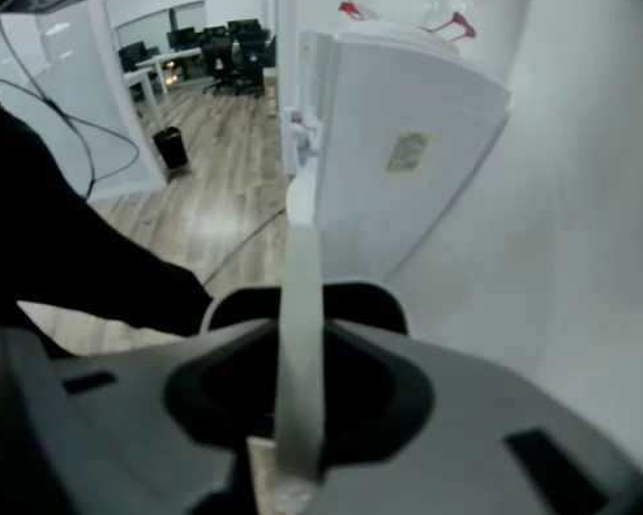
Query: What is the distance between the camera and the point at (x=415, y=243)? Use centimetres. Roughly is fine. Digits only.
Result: 49
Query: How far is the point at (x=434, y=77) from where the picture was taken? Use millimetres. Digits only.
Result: 148
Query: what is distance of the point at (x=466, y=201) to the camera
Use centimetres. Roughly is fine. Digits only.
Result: 33
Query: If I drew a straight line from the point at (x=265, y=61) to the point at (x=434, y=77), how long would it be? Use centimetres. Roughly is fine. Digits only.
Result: 334
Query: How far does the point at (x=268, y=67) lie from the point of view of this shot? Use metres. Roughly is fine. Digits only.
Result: 2.03
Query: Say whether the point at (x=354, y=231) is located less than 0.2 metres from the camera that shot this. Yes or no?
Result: no
